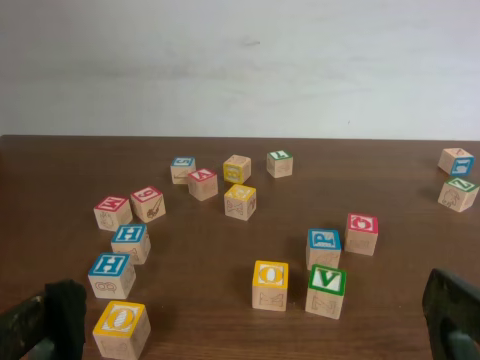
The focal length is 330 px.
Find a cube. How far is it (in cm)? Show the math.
Position in the image: (271, 271)
Endpoints: (268, 309), (271, 262)
Apparent span = √((271 - 268)² + (309 - 262)²) = 47 px
True span ≈ 4.0 cm
Distance from the camera = focal length · true span / apparent span = 330 · 4.0 / 47 = 28.1 cm
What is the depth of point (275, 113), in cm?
60.1
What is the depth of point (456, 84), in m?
0.552
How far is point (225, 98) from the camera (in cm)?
59.3
